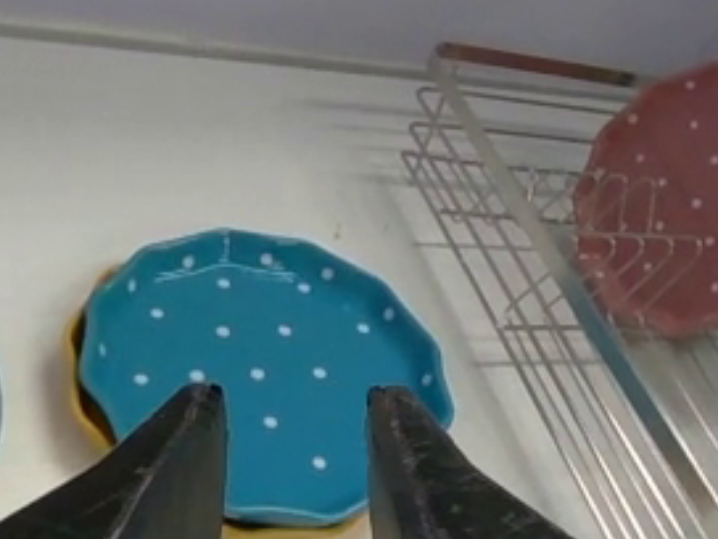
What's the depth of the spot at (484,215) in this frame? Reply in plain English.
Answer: It's roughly 77.9 cm from the lens.
is the spot at (267,426) closer than 70 cm to the camera
Reply YES or NO.
Answer: YES
Can you tell me whether the spot at (357,437) or the spot at (83,199) is closer to the camera? Reply in plain English.
Answer: The spot at (357,437), it seems.
Need depth of the spot at (355,25) from the camera. Reply in plain English.
Answer: Somewhere near 87.8 cm.
Camera distance of the spot at (299,273)? Reply in plain English.
Answer: Looks like 60.1 cm.
Estimate depth: the spot at (587,212). Reply in plain English.
Answer: Close to 78.8 cm.
In the actual world, the spot at (484,215) is how far from the spot at (355,25)? Reply in plain English.
Answer: Close to 21.7 cm.
